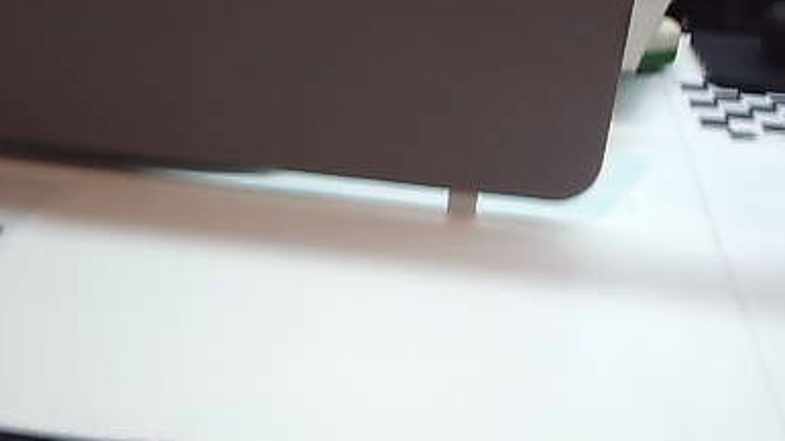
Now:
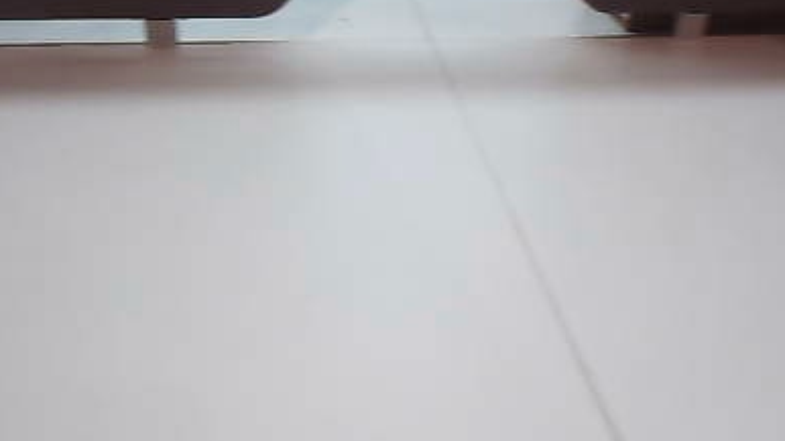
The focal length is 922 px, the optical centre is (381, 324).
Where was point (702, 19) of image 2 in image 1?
out of view
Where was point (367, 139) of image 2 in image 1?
[653, 351]
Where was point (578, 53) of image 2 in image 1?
out of view
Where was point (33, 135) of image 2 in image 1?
[351, 299]
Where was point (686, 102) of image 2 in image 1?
out of view
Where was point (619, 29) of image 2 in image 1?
out of view
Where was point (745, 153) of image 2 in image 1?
out of view
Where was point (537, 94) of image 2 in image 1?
out of view
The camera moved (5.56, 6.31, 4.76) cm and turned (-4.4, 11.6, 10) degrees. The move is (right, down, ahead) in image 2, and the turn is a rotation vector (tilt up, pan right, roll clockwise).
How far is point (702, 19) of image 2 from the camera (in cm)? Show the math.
Match in image 1: out of view, so can't triangulate
Depth ~ 71.9 cm
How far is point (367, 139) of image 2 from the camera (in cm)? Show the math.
Match in image 1: (653, 351)
Lens distortion: small
Without the rotation = (653, 351) rotated by (4.4, -11.6, -10) degrees = (455, 251)
Shift in y = 251 - 139 = 112 px
Pixels from centre = 251 - 324 = -73 px
Depth = (focal length * move down - pixels from centre * move ahead) / shift = (922 * 6.31 - (-73) * 4.76) / 112 = (5817.82 - (-347.48)) / 112 = 6165.3 / 112 = 55.0 cm
